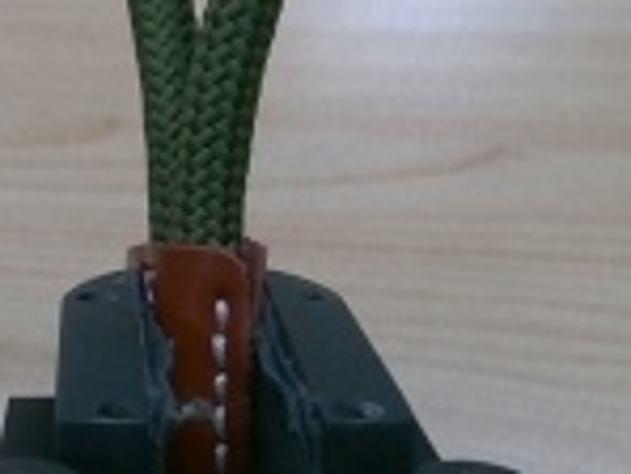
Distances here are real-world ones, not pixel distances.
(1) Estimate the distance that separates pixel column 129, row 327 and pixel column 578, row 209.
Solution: About 16.8 centimeters, straight-line.
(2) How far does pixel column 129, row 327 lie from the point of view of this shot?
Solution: About 8.7 centimeters from the camera.
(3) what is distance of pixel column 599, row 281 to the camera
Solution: 22.5 centimeters from the camera.
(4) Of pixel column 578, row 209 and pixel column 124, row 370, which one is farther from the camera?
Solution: Pixel column 578, row 209 is further.
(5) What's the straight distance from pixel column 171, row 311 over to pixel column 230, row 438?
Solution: Somewhere around 1.4 centimeters.
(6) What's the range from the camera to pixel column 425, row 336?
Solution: 21.3 centimeters.
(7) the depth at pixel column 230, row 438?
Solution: It's 9.0 centimeters away.
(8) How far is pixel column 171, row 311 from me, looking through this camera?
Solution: Depth: 8.9 centimeters.
